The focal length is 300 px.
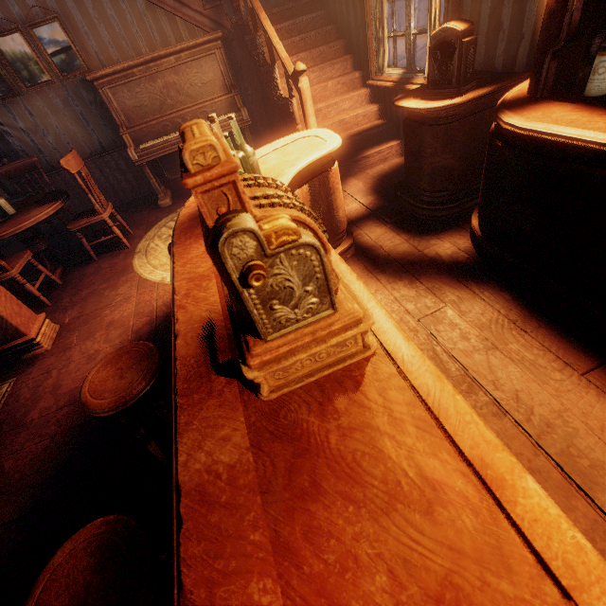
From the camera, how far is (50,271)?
409 cm

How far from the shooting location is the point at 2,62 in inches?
167

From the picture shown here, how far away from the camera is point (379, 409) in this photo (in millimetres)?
760

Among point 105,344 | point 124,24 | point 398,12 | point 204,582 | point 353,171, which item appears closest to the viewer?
point 204,582

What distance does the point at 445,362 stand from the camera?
1.87 metres

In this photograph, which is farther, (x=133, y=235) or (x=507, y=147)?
(x=133, y=235)

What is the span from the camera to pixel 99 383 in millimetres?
1459

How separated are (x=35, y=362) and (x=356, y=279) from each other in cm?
331

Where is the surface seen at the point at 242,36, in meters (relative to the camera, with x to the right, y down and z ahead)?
(-0.93, -4.14, 4.71)

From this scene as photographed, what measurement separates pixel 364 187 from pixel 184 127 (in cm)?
341

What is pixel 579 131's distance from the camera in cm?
153

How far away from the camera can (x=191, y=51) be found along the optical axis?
443 cm

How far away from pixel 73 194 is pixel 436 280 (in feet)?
20.5

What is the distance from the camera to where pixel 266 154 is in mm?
2492

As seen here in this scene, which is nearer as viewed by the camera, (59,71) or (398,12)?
(59,71)

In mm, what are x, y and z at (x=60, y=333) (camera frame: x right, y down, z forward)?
(-2494, 316, 3111)

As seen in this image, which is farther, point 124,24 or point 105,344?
point 124,24

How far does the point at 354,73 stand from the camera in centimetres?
438

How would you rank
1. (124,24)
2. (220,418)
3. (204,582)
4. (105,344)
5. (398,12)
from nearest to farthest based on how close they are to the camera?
(204,582) < (220,418) < (105,344) < (124,24) < (398,12)

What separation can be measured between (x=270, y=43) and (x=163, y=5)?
1.92m

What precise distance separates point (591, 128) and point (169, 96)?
5.21 meters

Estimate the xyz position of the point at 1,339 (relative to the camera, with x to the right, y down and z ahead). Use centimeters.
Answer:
(-277, 33, 278)

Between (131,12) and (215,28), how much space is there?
3.85 ft
